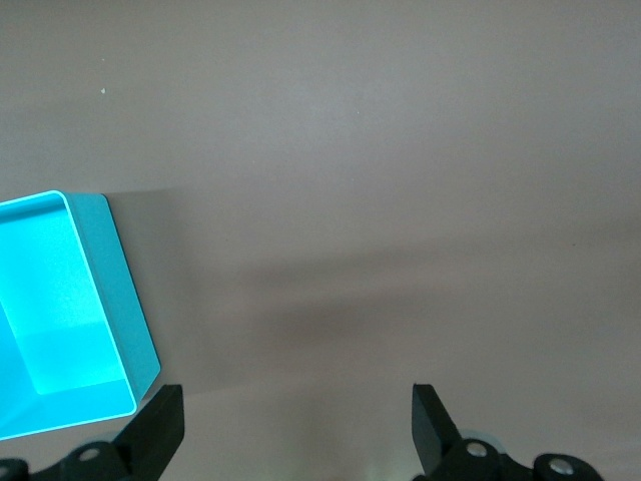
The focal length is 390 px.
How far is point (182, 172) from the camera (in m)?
0.573
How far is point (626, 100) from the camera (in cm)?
54.1
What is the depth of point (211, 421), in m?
0.658
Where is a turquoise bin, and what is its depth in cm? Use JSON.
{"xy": [78, 360], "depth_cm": 63.2}
